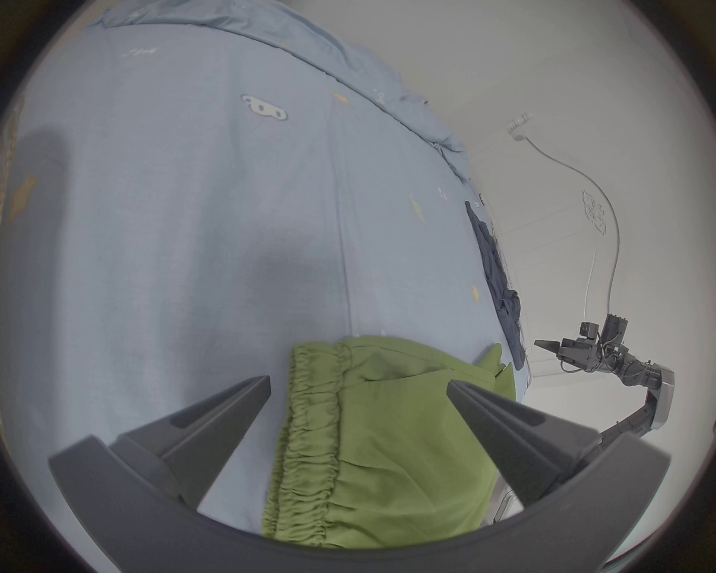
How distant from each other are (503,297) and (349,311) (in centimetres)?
63.4

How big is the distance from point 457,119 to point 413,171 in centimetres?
139.1

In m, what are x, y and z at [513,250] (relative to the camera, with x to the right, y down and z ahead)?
(0.779, -0.184, 0.815)

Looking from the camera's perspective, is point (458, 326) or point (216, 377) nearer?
point (216, 377)

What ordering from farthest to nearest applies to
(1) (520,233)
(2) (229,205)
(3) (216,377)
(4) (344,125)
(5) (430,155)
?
(1) (520,233), (5) (430,155), (4) (344,125), (2) (229,205), (3) (216,377)

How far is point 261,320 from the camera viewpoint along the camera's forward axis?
0.098 metres

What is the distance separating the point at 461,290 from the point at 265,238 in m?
0.304

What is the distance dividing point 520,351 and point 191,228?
0.891 metres

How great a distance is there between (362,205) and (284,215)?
0.090 metres

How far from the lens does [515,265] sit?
809 mm

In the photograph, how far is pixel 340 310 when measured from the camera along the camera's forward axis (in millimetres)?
135

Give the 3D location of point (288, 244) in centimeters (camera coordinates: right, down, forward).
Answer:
(-4.8, -2.8, 12.2)

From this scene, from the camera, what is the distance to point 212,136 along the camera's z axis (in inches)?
3.85

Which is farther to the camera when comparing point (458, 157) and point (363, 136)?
point (458, 157)

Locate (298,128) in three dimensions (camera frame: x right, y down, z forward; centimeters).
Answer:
(-6.4, -16.3, 15.9)

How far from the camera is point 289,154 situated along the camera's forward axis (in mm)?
142

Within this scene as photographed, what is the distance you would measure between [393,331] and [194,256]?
0.152 meters

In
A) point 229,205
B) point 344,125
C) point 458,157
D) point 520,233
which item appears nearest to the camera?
point 229,205

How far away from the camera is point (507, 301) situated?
0.540 meters

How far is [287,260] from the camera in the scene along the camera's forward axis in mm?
118

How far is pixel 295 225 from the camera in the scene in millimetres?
129

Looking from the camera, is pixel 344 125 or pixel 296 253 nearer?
pixel 296 253

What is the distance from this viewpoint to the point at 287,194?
0.131 metres
